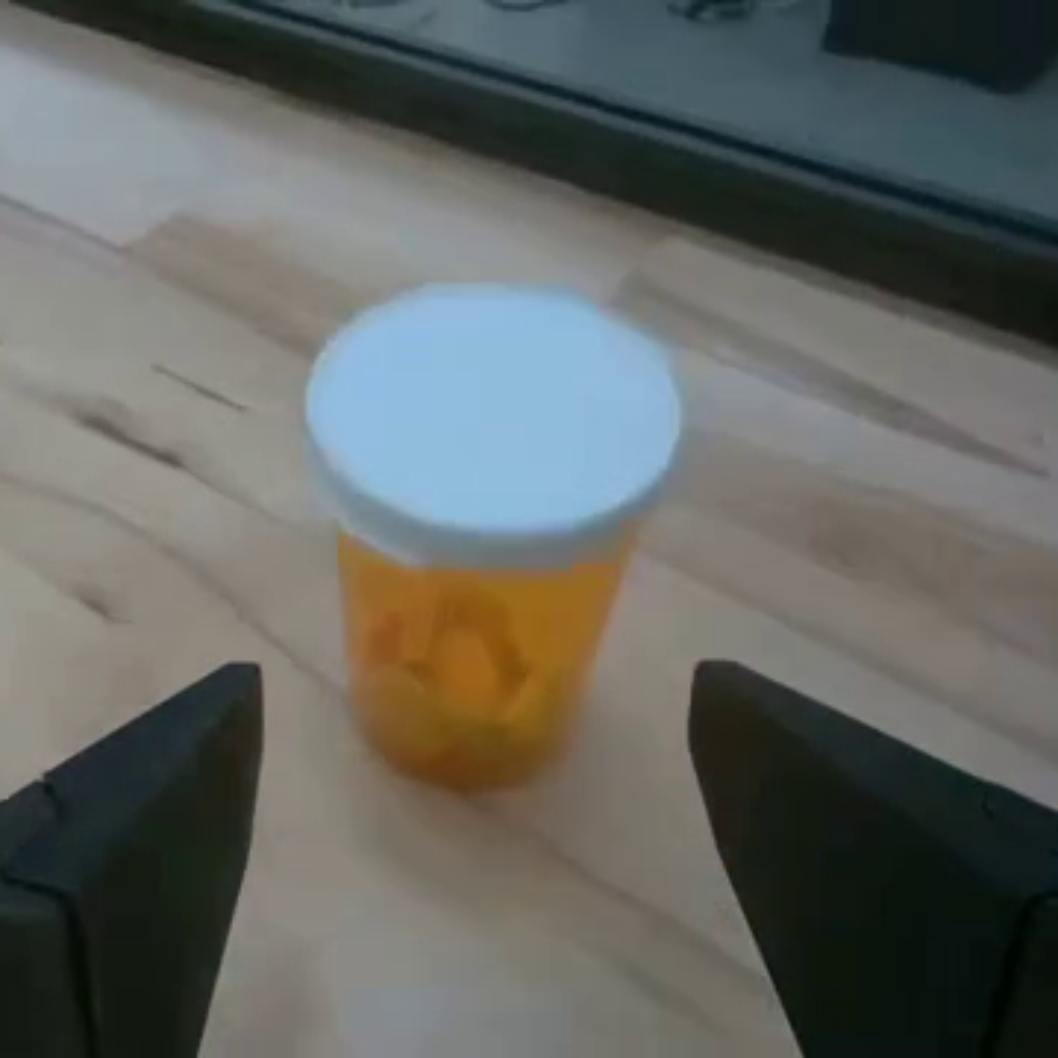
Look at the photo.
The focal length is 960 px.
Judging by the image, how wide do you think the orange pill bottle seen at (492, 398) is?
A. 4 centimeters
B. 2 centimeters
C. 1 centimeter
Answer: A
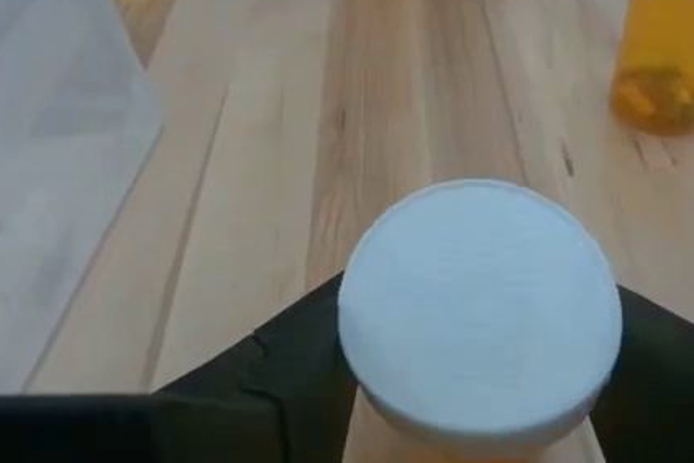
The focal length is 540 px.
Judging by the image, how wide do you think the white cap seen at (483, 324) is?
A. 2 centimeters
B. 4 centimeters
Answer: B
